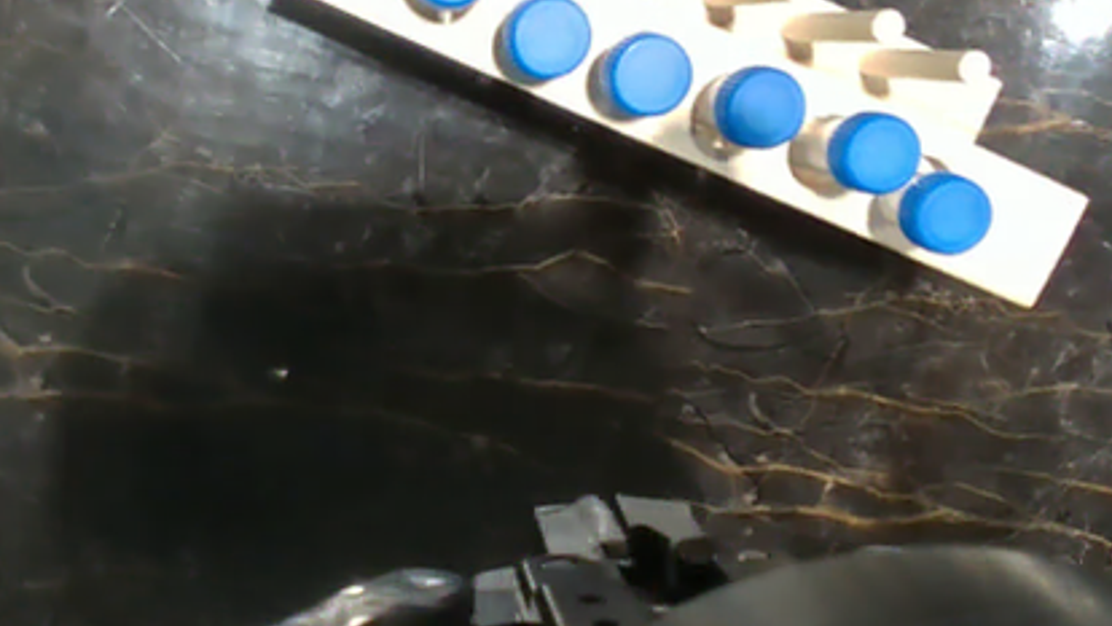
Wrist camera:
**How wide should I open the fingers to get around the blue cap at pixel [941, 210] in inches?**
0.8 inches

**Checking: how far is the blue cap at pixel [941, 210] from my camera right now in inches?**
12.2 inches

